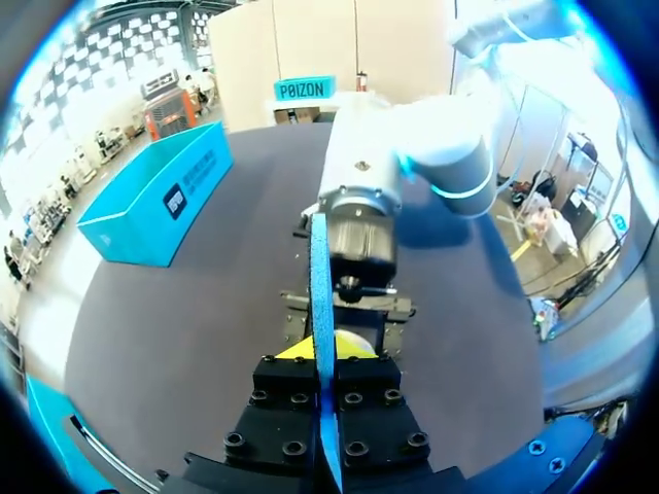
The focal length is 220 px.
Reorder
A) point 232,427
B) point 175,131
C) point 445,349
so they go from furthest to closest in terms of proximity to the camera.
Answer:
point 175,131
point 445,349
point 232,427

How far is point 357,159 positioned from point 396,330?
0.585ft

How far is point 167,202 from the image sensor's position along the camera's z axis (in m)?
0.312

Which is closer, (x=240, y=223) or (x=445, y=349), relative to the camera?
(x=445, y=349)

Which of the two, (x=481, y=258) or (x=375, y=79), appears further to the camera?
(x=375, y=79)

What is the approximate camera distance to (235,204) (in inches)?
16.78

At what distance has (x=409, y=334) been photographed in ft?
0.810

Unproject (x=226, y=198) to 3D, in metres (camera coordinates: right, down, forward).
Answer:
(-0.230, -0.122, 0.443)

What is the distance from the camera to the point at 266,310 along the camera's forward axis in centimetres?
27.7

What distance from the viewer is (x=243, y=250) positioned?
0.344 m

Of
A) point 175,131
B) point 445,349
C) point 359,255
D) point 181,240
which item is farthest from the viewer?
point 175,131

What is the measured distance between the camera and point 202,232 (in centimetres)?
37.9

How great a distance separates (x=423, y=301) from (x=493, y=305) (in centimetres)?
12.6

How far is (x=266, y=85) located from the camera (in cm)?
165.5

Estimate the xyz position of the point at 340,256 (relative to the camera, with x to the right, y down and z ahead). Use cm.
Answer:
(0.8, 0.3, 14.4)

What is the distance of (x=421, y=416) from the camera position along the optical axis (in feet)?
0.592

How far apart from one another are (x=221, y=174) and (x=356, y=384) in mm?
571

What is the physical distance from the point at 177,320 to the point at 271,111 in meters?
1.568

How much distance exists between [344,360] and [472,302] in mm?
272

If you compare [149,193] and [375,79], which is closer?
[149,193]

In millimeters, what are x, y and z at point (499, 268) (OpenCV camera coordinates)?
(303, 28, 295)

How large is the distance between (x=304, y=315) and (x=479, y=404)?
254mm

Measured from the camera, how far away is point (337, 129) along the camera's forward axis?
249mm
